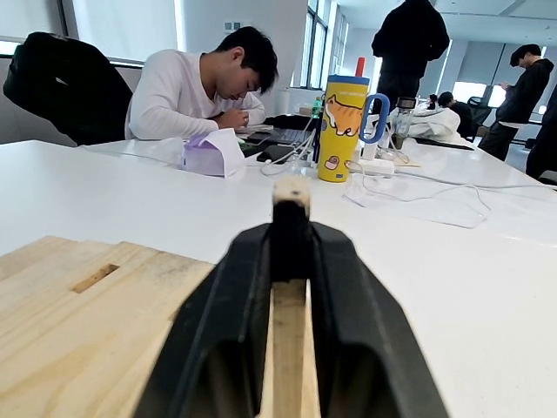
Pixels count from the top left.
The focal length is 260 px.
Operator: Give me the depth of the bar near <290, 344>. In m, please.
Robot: 0.101 metres, roughly.
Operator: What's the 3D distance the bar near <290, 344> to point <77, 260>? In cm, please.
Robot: About 21.1 centimetres, straight-line.
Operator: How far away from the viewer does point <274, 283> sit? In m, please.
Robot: It's 0.091 metres away.
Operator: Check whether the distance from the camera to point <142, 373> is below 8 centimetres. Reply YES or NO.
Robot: NO
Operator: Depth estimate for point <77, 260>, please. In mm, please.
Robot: The camera is 220 millimetres from point <77, 260>.
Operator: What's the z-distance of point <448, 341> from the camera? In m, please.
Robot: Roughly 0.205 metres from the viewpoint.
